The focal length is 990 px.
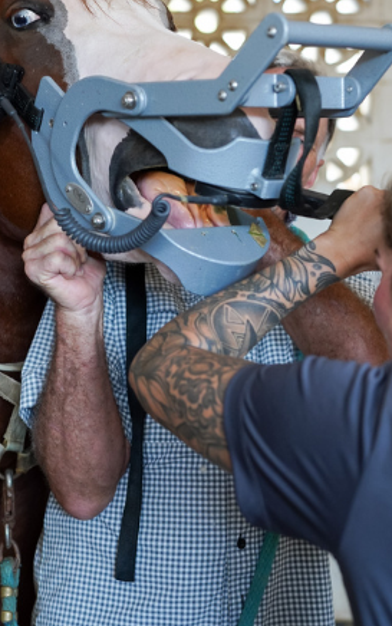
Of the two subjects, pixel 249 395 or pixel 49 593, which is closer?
pixel 249 395

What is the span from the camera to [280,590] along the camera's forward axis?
1331mm

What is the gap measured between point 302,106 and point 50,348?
0.50 m

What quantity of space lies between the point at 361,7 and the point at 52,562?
294 cm

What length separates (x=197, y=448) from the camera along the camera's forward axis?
968 millimetres

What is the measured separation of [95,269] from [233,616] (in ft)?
1.57

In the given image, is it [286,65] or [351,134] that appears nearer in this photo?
[286,65]

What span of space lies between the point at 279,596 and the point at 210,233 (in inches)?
20.2

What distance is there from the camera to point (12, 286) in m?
1.43

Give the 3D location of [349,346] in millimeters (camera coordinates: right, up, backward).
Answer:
(212, -46, -1367)

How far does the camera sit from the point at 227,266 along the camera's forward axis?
1122 millimetres

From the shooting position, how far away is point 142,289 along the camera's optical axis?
4.36 feet

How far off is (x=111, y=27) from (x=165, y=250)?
0.35 m

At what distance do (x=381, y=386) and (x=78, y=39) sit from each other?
66cm

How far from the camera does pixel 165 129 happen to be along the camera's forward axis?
1098 mm

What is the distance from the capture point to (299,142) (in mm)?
1120

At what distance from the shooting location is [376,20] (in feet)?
12.3

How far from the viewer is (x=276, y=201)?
1144 mm

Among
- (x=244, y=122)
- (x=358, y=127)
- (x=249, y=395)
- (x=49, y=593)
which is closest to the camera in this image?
(x=249, y=395)

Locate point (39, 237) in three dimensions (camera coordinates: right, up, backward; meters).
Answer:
(-0.19, 0.09, -1.21)

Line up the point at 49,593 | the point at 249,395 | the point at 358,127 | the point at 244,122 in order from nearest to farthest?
the point at 249,395 → the point at 244,122 → the point at 49,593 → the point at 358,127

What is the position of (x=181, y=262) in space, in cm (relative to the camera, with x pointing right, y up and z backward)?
(-2, 6, -112)

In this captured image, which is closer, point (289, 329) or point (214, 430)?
point (214, 430)
